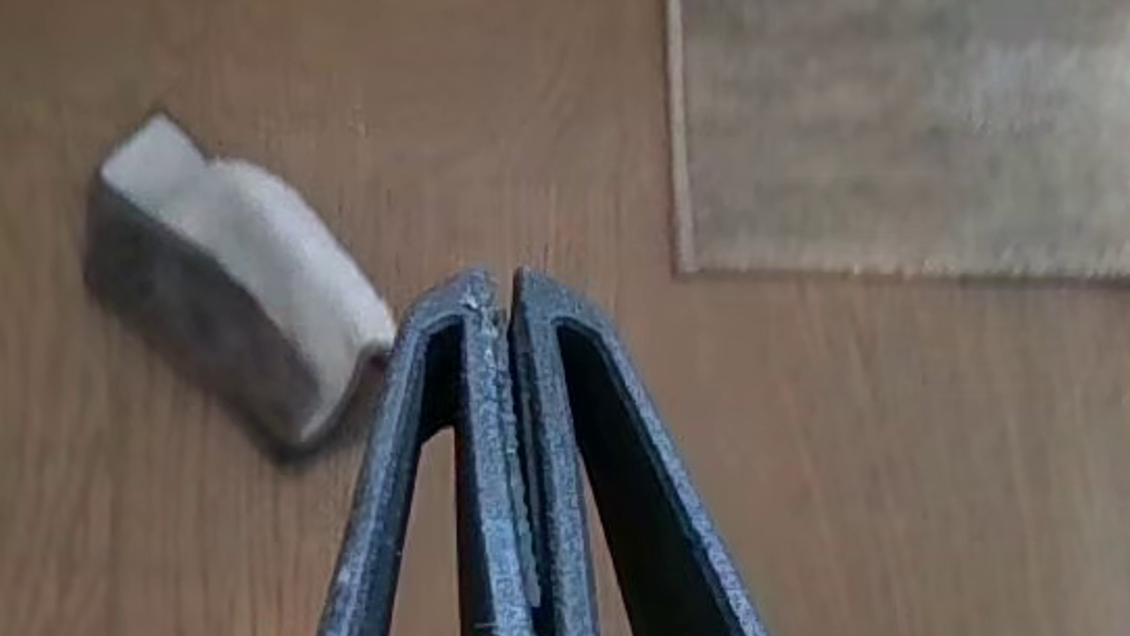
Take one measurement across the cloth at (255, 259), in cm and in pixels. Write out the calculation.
Real span ≈ 10.3 cm
Edge pixels: (167, 360), (306, 201)
Apparent span = √((306 - 167)² + (360 - 201)²) = 211 px
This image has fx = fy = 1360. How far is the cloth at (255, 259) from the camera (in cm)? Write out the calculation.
Distance from the camera = focal length · real span / apparent span = 1360 · 10.3 / 211 = 66.4 cm
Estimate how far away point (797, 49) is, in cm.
70.7
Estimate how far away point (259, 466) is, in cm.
67.5
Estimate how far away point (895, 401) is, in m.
0.68
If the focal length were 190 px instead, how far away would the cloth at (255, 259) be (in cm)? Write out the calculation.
Distance from the camera = focal length · real span / apparent span = 190 · 10.3 / 211 = 9.3 cm
